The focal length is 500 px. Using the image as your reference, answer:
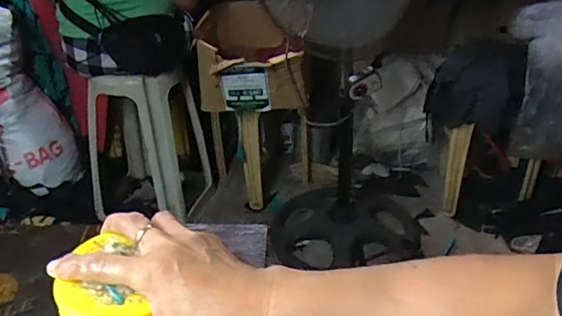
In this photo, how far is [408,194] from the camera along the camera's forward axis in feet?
5.943

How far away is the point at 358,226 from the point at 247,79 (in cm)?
55.6

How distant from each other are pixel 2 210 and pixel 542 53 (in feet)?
5.669

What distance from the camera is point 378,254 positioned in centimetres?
151.6

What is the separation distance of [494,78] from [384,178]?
626 mm

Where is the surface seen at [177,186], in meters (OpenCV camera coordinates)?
(-0.351, 0.095, 1.704)

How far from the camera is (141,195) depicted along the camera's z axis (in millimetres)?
1891

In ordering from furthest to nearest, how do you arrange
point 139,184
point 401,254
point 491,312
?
point 139,184 > point 401,254 > point 491,312

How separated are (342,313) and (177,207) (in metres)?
1.439

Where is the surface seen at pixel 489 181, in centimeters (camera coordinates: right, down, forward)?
(75.1, 8.6, 181.7)

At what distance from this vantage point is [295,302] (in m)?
0.338

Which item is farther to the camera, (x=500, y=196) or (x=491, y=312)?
(x=500, y=196)

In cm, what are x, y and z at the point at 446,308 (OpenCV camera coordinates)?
(10.8, 9.8, 33.0)

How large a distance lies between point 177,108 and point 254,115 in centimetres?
27.5

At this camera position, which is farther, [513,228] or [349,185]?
[349,185]

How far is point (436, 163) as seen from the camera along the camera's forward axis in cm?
186.6

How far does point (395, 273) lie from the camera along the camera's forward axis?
0.353 m

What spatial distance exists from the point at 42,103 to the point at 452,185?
1480mm

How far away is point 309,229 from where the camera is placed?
1637mm

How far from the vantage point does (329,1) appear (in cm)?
139.1

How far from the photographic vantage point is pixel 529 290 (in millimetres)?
321

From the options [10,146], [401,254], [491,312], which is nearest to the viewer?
[491,312]

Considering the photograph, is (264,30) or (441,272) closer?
(441,272)
